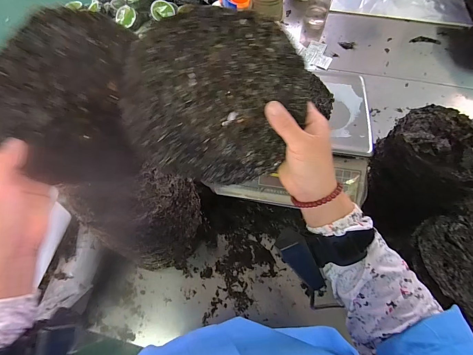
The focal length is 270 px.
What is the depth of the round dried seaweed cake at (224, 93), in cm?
28.5
